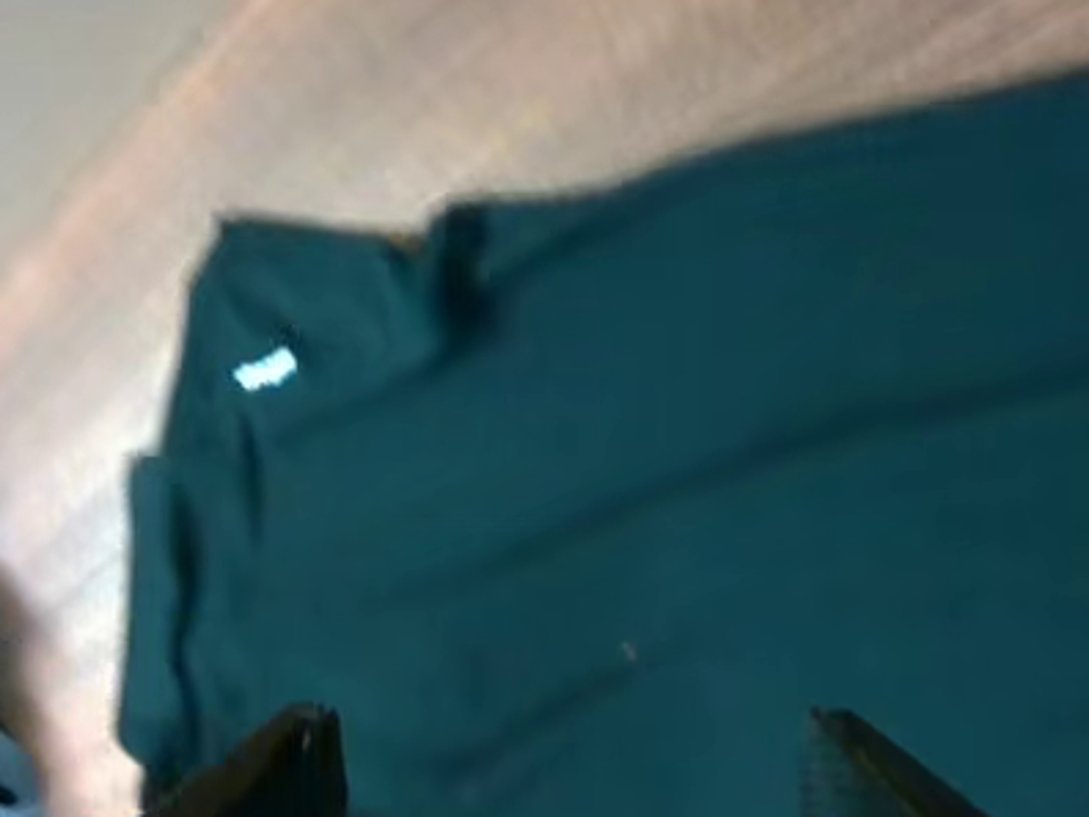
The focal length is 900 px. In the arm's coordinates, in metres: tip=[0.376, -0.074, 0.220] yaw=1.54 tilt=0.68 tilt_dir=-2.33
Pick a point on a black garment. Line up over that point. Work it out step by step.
Black garment: at (917, 422)
Spot straight below the gripper: (936, 533)
Offset right in the picture ≈ -0.006 m
Offset up in the picture ≈ 0.037 m
Picture right, in the arm's axes = (cos(yaw), sin(yaw)) = (cos(1.54), sin(1.54)) = (0.031, 1.000)
Picture up, in the arm's axes = (-sin(yaw), cos(yaw)) = (-1.000, 0.031)
Move = offset right · picture right + offset up · picture up = -0.006 · (0.031, 1.000) + 0.037 · (-1.000, 0.031) = (-0.037, -0.005) m
Goal = tip + move = (0.376, -0.074) + (-0.037, -0.005) = (0.339, -0.079) m
Length of the move = √((-0.037)² + (-0.005)²) = 0.037 m
Lined up before moving (within 0.02 m)? 0.037 ≥ 0.02, so no
